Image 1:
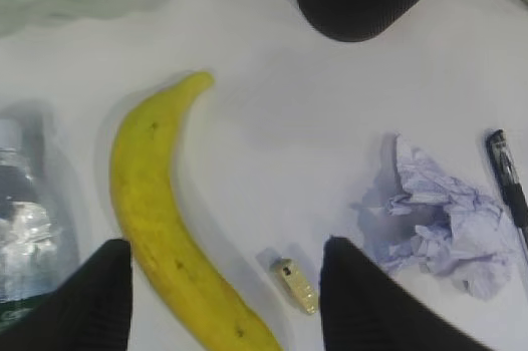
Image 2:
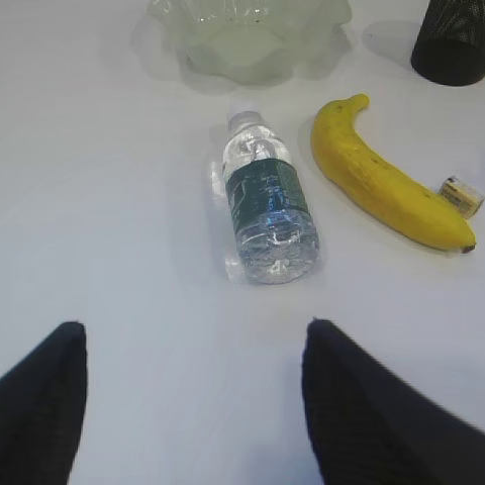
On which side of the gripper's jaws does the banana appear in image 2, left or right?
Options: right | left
right
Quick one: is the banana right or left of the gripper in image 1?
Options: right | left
left
